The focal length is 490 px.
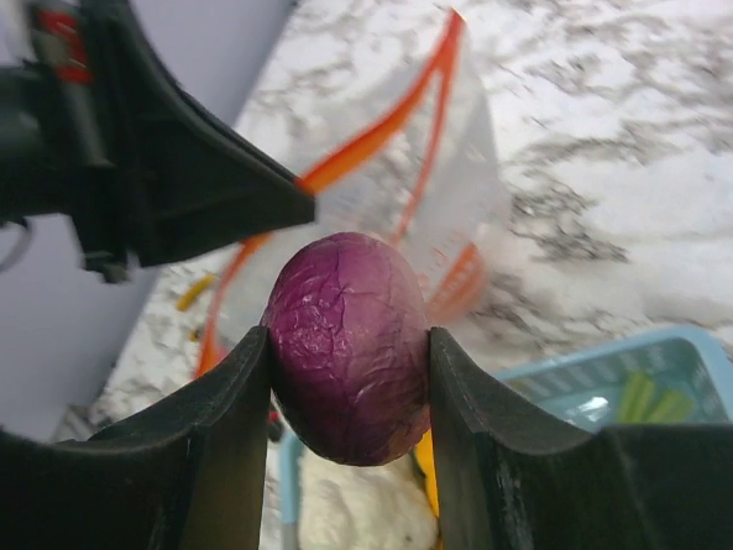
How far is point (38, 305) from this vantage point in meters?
0.629

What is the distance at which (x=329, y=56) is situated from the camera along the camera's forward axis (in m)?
0.636

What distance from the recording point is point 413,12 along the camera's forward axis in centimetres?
57.6

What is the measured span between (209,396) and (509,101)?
1.463 ft

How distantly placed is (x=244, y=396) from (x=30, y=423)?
73.5 centimetres

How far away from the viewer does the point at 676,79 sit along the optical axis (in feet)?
1.250

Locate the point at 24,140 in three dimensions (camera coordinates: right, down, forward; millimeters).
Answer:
(-117, -46, 166)

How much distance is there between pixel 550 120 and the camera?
430mm

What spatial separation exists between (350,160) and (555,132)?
27.2 cm

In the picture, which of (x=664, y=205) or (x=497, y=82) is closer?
(x=664, y=205)

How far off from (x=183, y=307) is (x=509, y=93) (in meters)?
0.455

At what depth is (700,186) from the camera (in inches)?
13.65

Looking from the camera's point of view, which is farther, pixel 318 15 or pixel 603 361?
pixel 318 15

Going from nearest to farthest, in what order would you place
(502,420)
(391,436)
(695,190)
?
(502,420) < (391,436) < (695,190)

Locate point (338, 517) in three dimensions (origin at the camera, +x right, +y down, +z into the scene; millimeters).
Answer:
(-17, 145, 289)

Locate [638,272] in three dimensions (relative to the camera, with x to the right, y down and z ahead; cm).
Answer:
(20.0, -0.2, 35.1)

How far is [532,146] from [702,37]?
15.2 centimetres

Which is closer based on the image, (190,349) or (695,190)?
(695,190)

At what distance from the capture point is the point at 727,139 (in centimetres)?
34.7

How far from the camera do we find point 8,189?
17.1 centimetres

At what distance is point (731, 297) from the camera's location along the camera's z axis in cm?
31.4

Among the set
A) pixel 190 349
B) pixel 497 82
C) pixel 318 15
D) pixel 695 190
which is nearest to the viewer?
pixel 695 190

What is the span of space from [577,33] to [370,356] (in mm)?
449
